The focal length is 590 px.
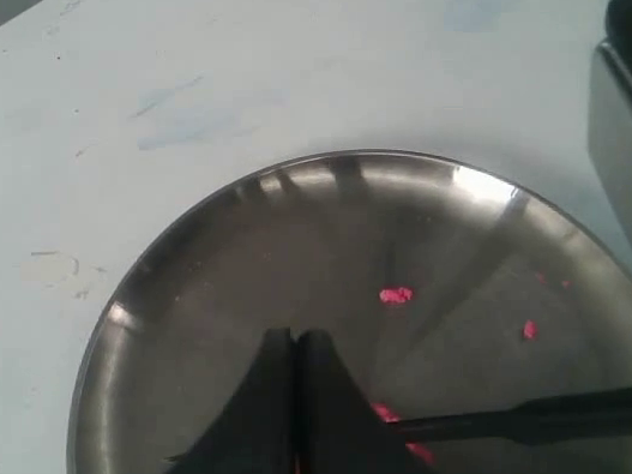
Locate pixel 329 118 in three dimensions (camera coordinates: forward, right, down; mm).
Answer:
(372, 8, -75)

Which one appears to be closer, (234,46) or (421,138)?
(421,138)

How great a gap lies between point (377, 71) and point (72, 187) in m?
0.209

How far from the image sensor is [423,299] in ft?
0.967

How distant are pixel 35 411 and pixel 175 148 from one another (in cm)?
16.9

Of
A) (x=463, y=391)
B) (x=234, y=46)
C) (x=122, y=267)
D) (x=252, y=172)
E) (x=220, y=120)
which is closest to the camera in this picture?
(x=463, y=391)

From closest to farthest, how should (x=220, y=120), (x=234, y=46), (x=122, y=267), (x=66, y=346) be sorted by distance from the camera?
(x=66, y=346) → (x=122, y=267) → (x=220, y=120) → (x=234, y=46)

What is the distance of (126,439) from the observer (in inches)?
10.36

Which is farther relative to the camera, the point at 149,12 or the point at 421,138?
the point at 149,12

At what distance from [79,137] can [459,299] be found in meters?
0.257

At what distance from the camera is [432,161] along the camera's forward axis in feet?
1.062

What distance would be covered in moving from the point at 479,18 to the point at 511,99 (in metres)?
0.081

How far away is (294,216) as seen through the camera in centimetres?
32.6

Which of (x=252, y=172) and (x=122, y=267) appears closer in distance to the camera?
(x=122, y=267)

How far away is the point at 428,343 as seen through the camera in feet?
0.927

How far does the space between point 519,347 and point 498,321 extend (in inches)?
0.59

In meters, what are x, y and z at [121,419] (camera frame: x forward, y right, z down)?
(0.267, -0.088, 0.082)

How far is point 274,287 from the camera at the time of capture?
0.304 meters

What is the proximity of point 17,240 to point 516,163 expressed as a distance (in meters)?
0.288

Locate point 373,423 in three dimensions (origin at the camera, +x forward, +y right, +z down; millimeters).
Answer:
(83, 8, 26)

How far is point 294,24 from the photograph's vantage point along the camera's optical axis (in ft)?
1.402

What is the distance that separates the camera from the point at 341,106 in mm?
377

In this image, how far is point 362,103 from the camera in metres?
0.377
